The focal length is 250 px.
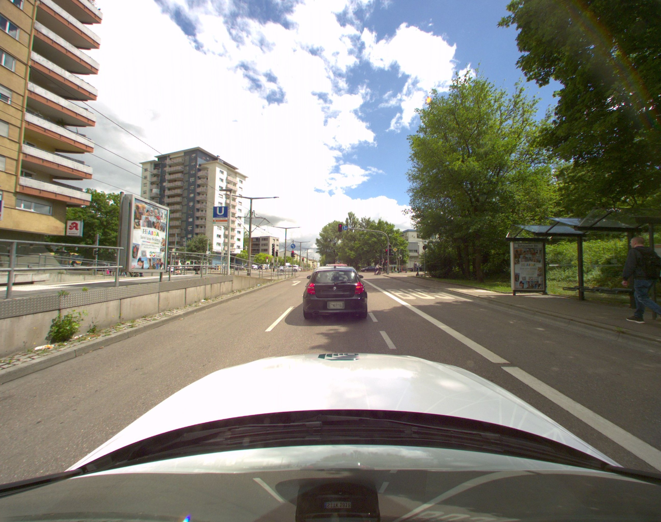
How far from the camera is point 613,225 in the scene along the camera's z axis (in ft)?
24.2

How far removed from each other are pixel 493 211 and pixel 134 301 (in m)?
18.0

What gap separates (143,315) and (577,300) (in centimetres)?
1366

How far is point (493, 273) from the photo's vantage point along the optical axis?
20.0 m

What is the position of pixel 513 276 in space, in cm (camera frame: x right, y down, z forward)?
(745, 71, 1032)

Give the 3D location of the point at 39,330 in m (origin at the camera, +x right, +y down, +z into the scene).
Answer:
(-4.86, 1.15, 4.07)

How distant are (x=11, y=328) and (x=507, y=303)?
11.3m

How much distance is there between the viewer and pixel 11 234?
21341 millimetres

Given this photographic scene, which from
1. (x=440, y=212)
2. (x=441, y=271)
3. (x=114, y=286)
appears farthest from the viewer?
(x=441, y=271)

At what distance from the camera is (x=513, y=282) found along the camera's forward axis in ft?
33.8

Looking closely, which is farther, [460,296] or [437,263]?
[437,263]

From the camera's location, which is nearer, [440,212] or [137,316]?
[137,316]

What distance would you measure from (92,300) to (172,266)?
2.62 metres

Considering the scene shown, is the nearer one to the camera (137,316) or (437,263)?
(137,316)

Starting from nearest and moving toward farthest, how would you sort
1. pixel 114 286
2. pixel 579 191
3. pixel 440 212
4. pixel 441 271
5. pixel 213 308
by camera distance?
1. pixel 114 286
2. pixel 213 308
3. pixel 440 212
4. pixel 441 271
5. pixel 579 191

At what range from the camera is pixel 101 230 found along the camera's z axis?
31.6 meters

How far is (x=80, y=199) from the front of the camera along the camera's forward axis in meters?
24.6

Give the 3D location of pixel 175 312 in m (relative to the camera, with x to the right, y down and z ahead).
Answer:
(-4.54, 1.48, 7.01)

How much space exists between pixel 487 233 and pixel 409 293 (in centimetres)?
776

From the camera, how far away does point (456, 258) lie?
24.6m

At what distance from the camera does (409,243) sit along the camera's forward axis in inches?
2486

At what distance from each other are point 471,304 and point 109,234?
40875mm

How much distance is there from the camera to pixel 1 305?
3606 mm
